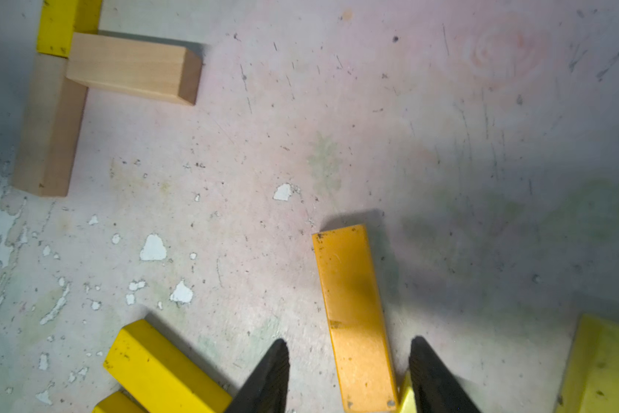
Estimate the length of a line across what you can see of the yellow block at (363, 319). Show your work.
Real span ≈ 2.9 cm
Edge pixels: (328, 326), (383, 316)
Span in the image = √((383 − 328)² + (326 − 316)²) = 56 px
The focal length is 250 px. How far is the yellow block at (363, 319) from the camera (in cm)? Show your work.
Distance = focal length × real span / span in the image = 250 × 2.9 / 56 = 12.9 cm
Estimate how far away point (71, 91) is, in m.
0.178
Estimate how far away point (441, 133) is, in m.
0.140
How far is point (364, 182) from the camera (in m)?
0.148
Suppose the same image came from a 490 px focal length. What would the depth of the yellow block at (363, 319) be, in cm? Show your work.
Distance = focal length × real span / span in the image = 490 × 2.9 / 56 = 25.4 cm
